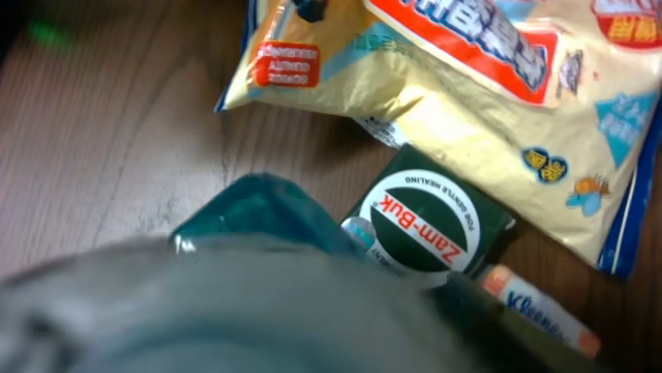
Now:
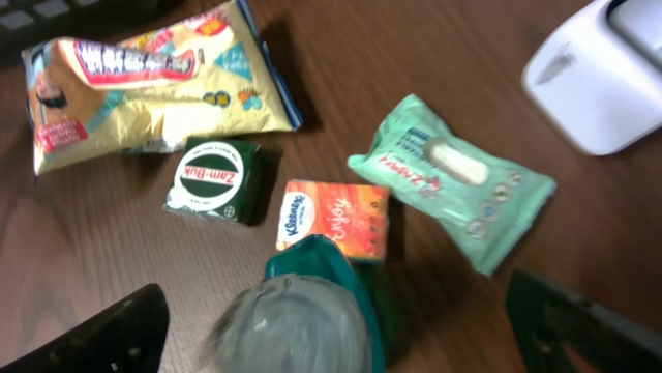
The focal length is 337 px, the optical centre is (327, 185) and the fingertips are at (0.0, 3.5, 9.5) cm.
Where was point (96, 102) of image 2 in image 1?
[355, 29]
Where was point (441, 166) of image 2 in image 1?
out of view
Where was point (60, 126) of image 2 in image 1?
[294, 53]
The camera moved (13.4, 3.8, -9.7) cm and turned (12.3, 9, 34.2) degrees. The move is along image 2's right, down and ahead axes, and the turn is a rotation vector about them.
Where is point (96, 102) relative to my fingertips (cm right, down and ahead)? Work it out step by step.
In image 1: (355, 29)
Lens distortion: small
Without the rotation = (355, 29) rotated by (-12.3, -9, -34.2) degrees = (237, 130)
Shift in x = 237 - 96 = 141 px
Pixels from centre = 237 - 327 = -90 px
Depth = (focal length * move right - pixels from centre * move ahead) / shift = (337 * 13.4 - (-90) * (-9.7)) / 141 = (4515.8 - 873) / 141 = 3642.8 / 141 = 25.8 cm
Right of the camera ~ -17.9 cm
Down from the camera ~ -6.5 cm
From the fingertips = (right, down, depth) - fingertips = (-17.9, -6.5, 25.8) - (0.0, 3.5, 9.5) = (-17.9, -10.0, 16.3) cm
Between the fingers? no
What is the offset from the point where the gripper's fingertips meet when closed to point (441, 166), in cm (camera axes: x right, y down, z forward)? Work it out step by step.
In image 1: out of view, so can't triangulate
Depth ~ 22.3 cm
Right of the camera = (x - centre x) * depth / focal length = (441 - 327) * 22.3 / 337 = 7.5 cm
Down from the camera = (y - centre y) * depth / focal length = (166 - 185) * 22.3 / 337 = -1.3 cm
From the fingertips = (right, down, depth) - fingertips = (7.5, -1.3, 22.3) - (0.0, 3.5, 9.5) = (7.5, -4.8, 12.8) cm
Between the fingers? no
